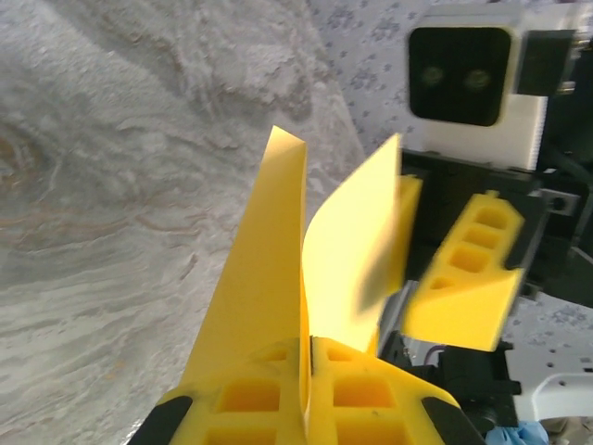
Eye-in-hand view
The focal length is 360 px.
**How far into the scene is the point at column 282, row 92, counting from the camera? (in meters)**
About 0.446 m.

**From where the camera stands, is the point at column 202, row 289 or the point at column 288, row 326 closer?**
The point at column 288, row 326.

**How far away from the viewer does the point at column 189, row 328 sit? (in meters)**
About 0.242 m.

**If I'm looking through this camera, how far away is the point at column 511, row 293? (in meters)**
About 0.119 m.

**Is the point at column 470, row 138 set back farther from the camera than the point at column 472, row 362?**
No.

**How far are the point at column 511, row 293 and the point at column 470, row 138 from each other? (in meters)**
About 0.089 m.

